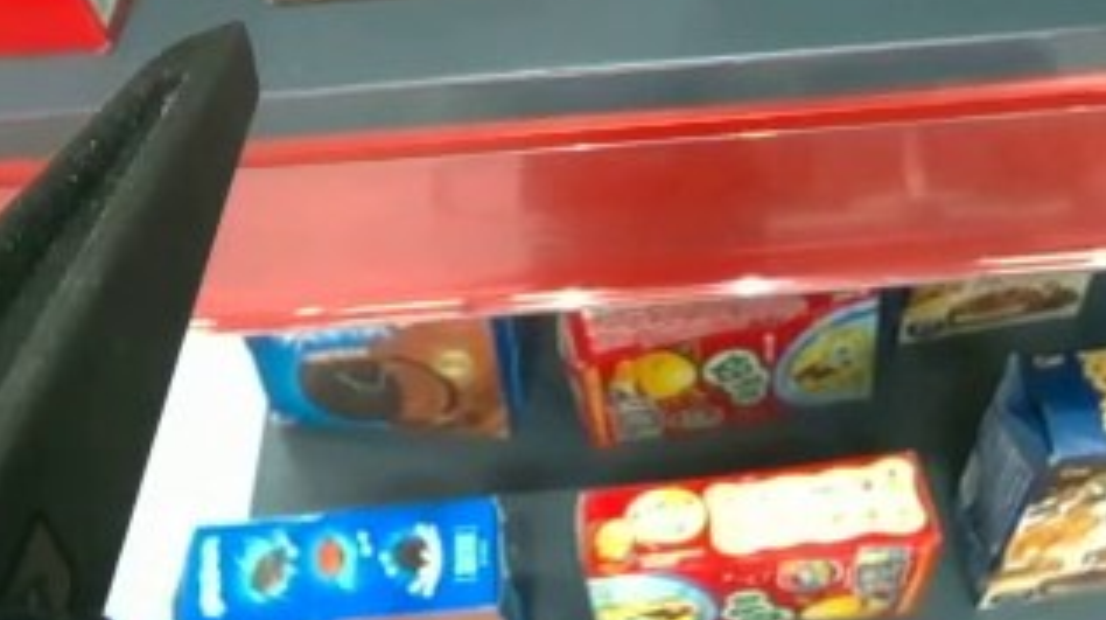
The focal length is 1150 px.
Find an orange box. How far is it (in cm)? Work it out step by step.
Location: (743, 551)
Edge pixels: (582, 574), (936, 529)
Apparent span = √((936 - 582)² + (574 - 529)²) = 357 px
Physical span ≈ 14.0 cm
Distance = focal length · physical span / apparent span = 1150 · 14.0 / 357 = 45.1 cm
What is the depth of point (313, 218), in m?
0.216
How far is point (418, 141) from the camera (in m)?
0.212
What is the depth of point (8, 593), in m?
0.076
